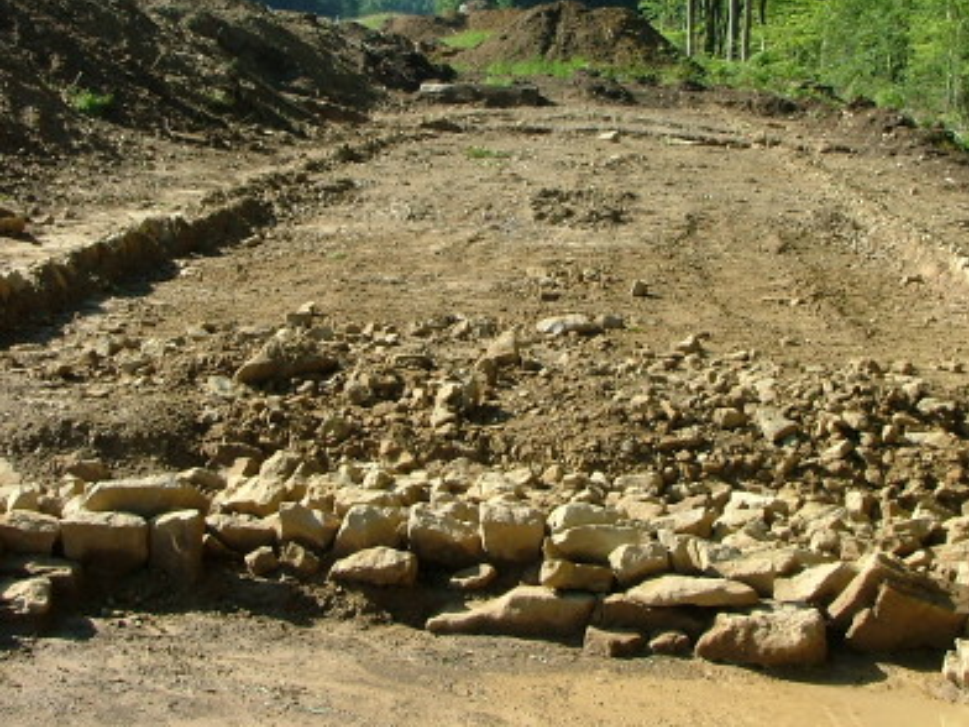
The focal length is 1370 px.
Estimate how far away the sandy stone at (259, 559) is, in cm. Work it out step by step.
Edge pixels: (243, 561), (279, 561)
Physical span: about 12.2 cm
Span in the image = 279 - 243 = 36 px
Distance = focal length * physical span / span in the image = 1370 * 12.2 / 36 = 464.3 cm
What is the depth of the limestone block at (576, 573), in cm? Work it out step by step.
Edge pixels: (539, 571), (613, 583)
Physical span: about 24.3 cm
Span in the image = sqrt((613 - 539)^2 + (583 - 571)^2) = 75 px
Distance = focal length * physical span / span in the image = 1370 * 24.3 / 75 = 443.9 cm
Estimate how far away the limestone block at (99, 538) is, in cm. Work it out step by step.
Edge pixels: (60, 542), (148, 542)
Physical span: about 29.2 cm
Span in the image = 148 - 60 = 88 px
Distance = focal length * physical span / span in the image = 1370 * 29.2 / 88 = 454.6 cm
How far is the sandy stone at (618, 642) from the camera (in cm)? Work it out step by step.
Edge pixels: (582, 639), (645, 647)
Physical span: about 19.4 cm
Span in the image = sqrt((645 - 582)^2 + (647 - 639)^2) = 64 px
Distance = focal length * physical span / span in the image = 1370 * 19.4 / 64 = 415.3 cm
